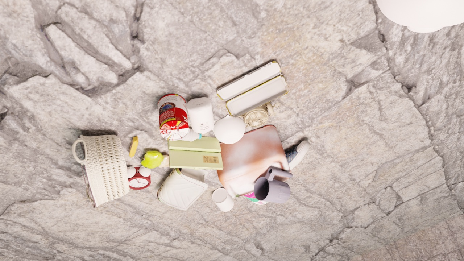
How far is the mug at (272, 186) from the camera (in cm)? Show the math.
Opposite edges: (253, 188), (290, 188)
Actual size ≈ 12.8 cm
Size in pixels = 290 - 253 = 37 px
Focal length ≈ 330 px
Depth = focal length * actual size / size in pixels = 330 * 12.8 / 37 = 114.2 cm
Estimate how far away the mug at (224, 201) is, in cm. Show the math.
Opposite edges: (214, 190), (230, 209)
Actual size ≈ 11.3 cm
Size in pixels = sqrt((230 - 214)^2 + (209 - 190)^2) = 25 px
Depth = focal length * actual size / size in pixels = 330 * 11.3 / 25 = 149.2 cm
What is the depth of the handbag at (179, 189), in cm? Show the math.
Opposite edges: (158, 189), (206, 189)
Actual size ≈ 19.0 cm
Size in pixels = 206 - 158 = 48 px
Depth = focal length * actual size / size in pixels = 330 * 19.0 / 48 = 130.6 cm
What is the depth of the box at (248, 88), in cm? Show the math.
Opposite edges: (219, 98), (280, 67)
Actual size ≈ 21.2 cm
Size in pixels = sqrt((280 - 219)^2 + (98 - 67)^2) = 68 px
Depth = focal length * actual size / size in pixels = 330 * 21.2 / 68 = 102.9 cm
